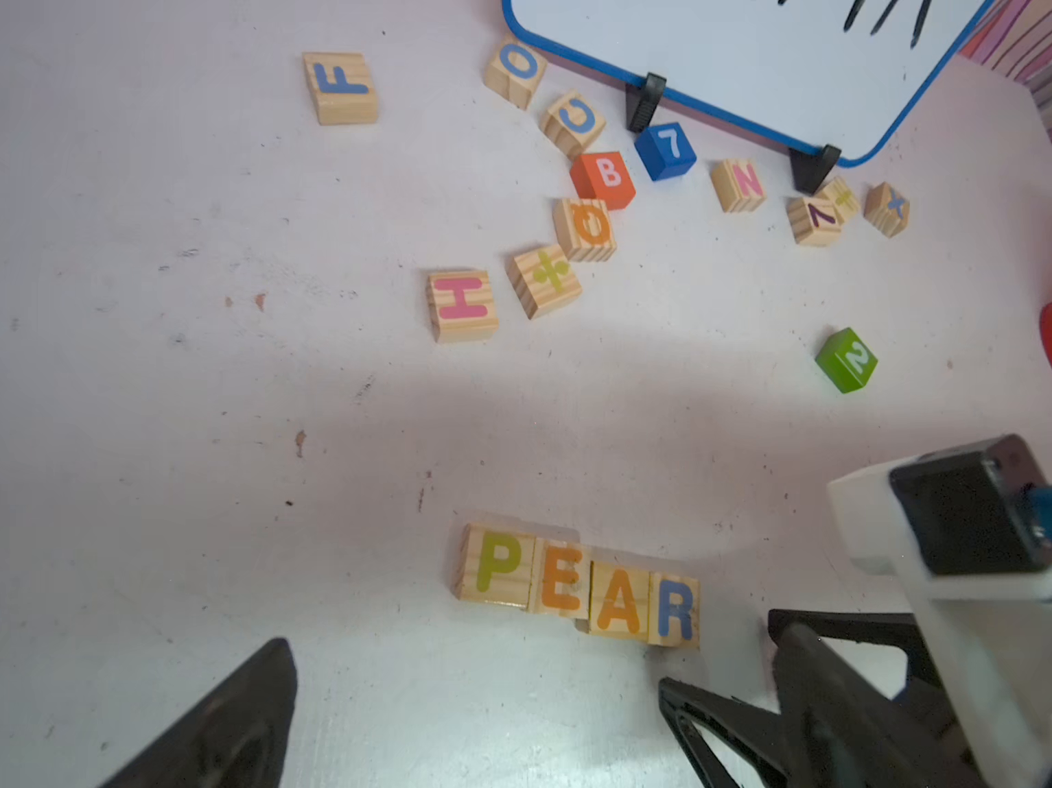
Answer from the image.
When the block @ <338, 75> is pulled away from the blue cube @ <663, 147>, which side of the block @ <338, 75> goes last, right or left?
right
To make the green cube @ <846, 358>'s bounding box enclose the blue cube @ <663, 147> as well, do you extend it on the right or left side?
left
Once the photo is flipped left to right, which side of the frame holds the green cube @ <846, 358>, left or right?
left
